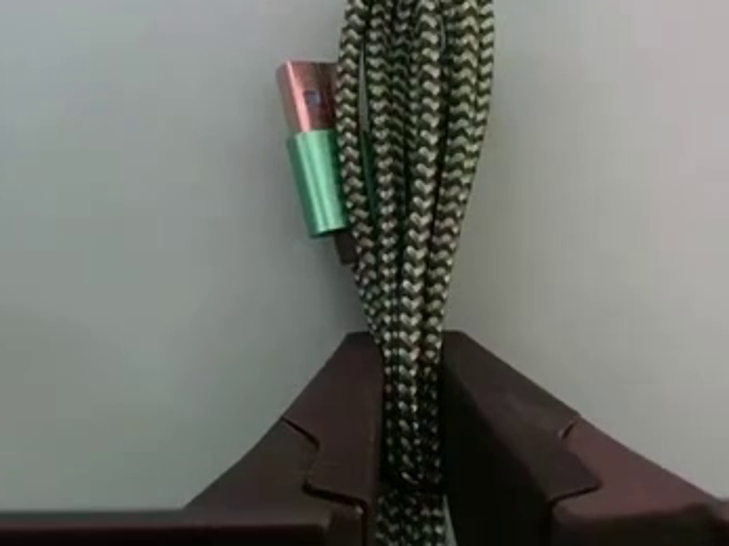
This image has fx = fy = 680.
Query: Is the green-sleeved plug at (316, 158) out past 4 cm from the camera?
(a) Yes
(b) No
Result: a
Query: Is it pixel (26, 458) or pixel (667, 534) that's closer to the camera?
(a) pixel (667, 534)
(b) pixel (26, 458)
Result: a
Query: If I'm looking through this camera, how far away is pixel (561, 263)?
(a) 23.4 cm
(b) 12.7 cm
(c) 43.1 cm
(d) 6.9 cm
Result: b
Query: How far is pixel (725, 7) from me, looking through this camera?
(a) 28.2 cm
(b) 13.2 cm
Result: b
Query: Please tell me the depth of pixel (3, 410) as seen from the camera.
(a) 38.8 cm
(b) 21.6 cm
(c) 6.6 cm
(d) 12.0 cm
Result: d
Query: how far away is pixel (725, 7) from the green-sleeved plug at (316, 158)
(a) 6.0 cm
(b) 2.8 cm
(c) 4.1 cm
(d) 8.9 cm
Result: d
